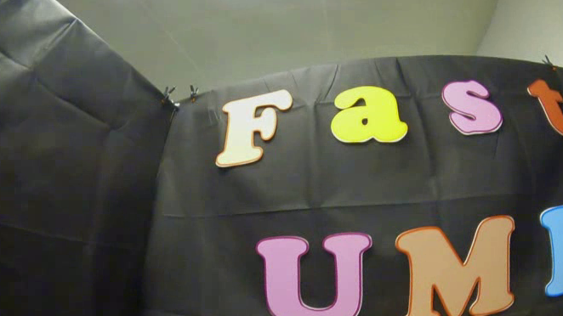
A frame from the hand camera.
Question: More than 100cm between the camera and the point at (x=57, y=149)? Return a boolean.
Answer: False

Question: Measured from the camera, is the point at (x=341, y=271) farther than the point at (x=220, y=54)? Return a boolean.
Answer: False

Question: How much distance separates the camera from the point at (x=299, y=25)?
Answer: Looks like 176.7cm.

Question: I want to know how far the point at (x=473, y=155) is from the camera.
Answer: That's 65.0cm.

